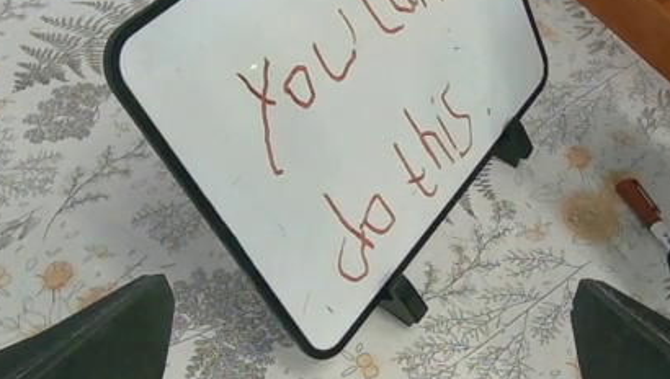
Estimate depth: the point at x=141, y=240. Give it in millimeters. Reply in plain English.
Roughly 472 mm.
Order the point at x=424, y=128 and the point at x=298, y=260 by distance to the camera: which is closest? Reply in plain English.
Going with the point at x=298, y=260.
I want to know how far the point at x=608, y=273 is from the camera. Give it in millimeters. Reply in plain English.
Around 461 mm.
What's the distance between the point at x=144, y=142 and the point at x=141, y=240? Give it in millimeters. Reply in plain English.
Roughly 86 mm in a straight line.
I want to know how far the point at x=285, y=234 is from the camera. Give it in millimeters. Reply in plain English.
That's 370 mm.
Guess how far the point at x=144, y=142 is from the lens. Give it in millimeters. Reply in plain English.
Roughly 524 mm.
